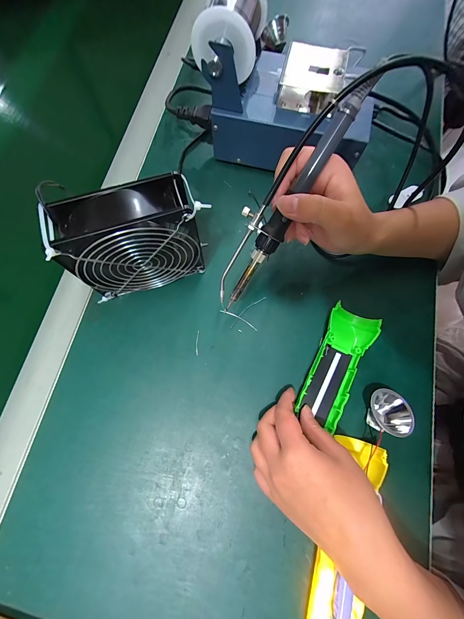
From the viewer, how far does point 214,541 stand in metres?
0.253

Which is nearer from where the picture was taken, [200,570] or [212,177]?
[200,570]

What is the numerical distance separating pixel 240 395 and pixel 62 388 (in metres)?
0.191

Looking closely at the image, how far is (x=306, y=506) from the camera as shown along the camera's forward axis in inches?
7.95

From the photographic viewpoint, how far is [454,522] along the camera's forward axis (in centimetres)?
28.4

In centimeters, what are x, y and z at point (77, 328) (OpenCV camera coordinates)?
(-17.7, 2.2, 30.7)

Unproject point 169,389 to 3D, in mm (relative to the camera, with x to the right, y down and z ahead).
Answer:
(-69, 87, 293)

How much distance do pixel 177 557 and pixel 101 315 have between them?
0.830 feet

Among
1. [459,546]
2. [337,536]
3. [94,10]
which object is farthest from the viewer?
[94,10]

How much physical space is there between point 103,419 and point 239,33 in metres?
0.404

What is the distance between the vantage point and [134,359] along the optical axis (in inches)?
11.68

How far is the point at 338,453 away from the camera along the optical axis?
0.735 ft

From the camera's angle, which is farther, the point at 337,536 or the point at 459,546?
the point at 459,546

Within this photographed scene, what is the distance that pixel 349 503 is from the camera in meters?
0.192

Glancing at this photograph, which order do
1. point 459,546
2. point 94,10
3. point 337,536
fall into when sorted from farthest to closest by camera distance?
point 94,10, point 459,546, point 337,536

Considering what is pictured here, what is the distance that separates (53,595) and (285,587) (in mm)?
211

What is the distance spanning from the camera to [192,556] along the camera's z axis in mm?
251

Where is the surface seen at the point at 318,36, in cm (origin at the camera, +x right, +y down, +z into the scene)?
(17.2, -54.4, 53.4)

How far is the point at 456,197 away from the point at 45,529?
0.536 metres

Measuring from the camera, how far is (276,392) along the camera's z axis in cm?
29.2

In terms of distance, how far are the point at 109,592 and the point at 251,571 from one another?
131 mm

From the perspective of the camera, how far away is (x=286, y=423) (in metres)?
0.233

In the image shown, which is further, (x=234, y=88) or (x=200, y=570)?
(x=234, y=88)
